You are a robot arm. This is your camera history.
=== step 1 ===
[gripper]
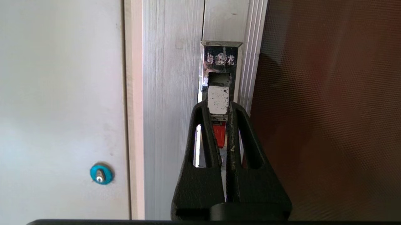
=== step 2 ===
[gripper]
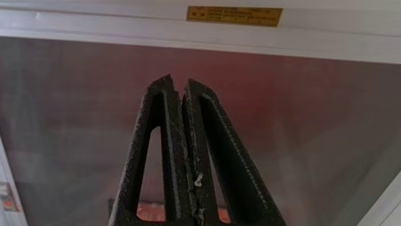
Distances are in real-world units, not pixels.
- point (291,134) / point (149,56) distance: 8.6 in.
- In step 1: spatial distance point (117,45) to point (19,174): 15.7 in.
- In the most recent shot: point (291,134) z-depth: 22.4 in.
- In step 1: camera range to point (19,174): 18.7 in.
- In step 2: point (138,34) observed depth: 17.0 in.
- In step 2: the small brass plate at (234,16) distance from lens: 16.5 in.
